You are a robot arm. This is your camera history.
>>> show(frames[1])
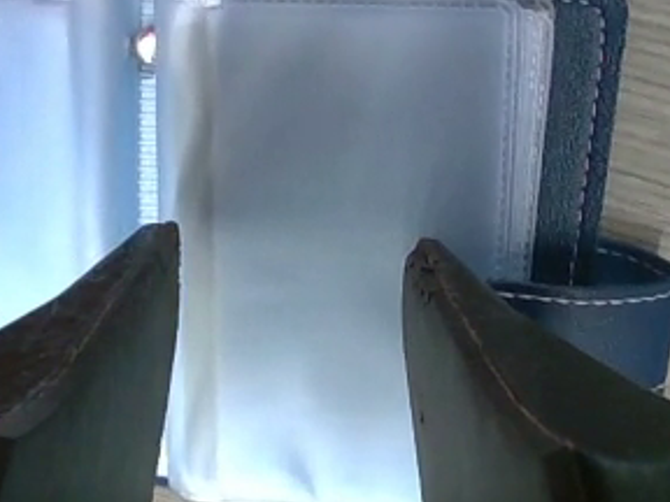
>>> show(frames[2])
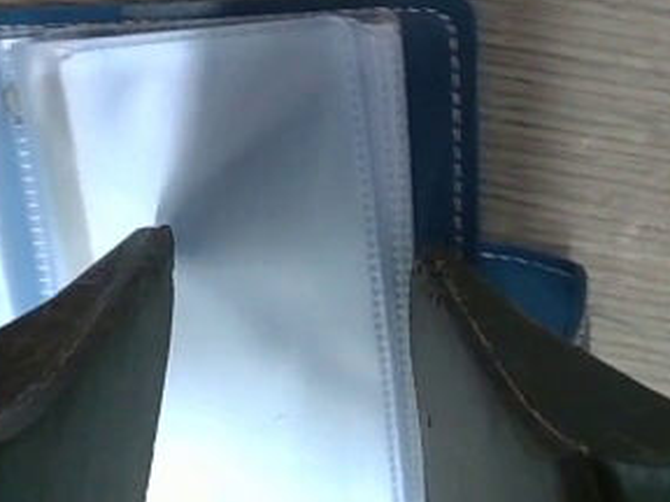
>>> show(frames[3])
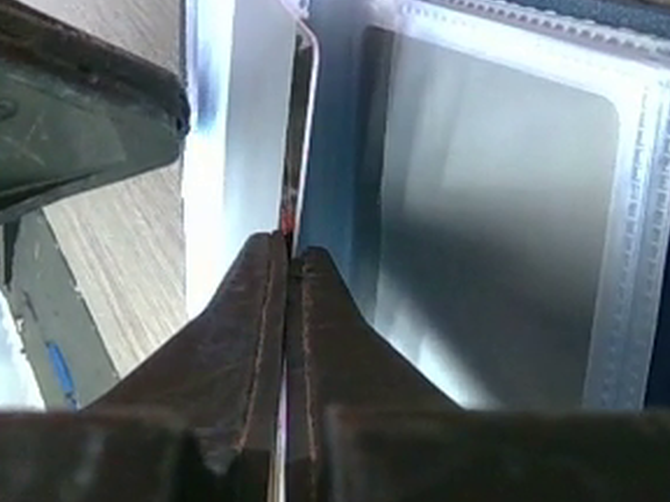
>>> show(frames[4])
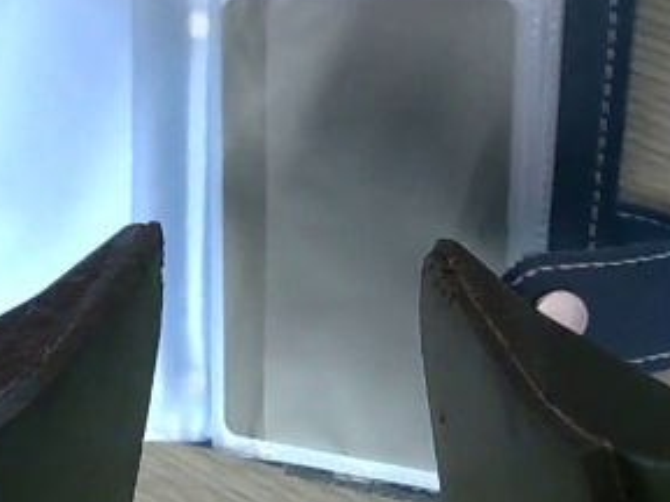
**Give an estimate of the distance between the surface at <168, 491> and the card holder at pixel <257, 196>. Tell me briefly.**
Estimated: 0.074 meters.

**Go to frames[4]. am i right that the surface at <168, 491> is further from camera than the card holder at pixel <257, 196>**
Yes

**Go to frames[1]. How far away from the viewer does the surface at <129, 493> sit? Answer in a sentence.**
I'd say 0.115 meters.

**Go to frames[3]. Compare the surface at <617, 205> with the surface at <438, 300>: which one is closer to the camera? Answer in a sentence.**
It looks like the surface at <617, 205> is nearer.

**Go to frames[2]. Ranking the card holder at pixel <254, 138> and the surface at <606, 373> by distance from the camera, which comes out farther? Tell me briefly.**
the card holder at pixel <254, 138>

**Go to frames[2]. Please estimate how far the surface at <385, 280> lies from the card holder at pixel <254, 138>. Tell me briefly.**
About 0.033 meters apart.

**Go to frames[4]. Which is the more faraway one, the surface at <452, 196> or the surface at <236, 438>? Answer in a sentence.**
My answer is the surface at <236, 438>.

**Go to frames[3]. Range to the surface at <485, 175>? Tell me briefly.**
Close to 0.126 meters.

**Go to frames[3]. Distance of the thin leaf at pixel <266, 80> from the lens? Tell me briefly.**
Around 0.162 meters.

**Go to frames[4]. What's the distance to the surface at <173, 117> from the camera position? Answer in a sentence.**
It's about 0.171 meters away.

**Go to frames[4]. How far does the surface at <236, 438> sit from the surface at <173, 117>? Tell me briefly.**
About 0.064 meters.

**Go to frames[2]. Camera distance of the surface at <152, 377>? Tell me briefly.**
Depth: 0.131 meters.

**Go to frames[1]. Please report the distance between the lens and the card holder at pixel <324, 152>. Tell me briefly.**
Approximately 0.153 meters.

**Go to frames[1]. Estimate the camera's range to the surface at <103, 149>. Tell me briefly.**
0.158 meters or so.

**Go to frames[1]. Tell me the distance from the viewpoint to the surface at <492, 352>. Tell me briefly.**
0.098 meters.

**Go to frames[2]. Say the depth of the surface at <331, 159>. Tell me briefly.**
Depth: 0.150 meters.

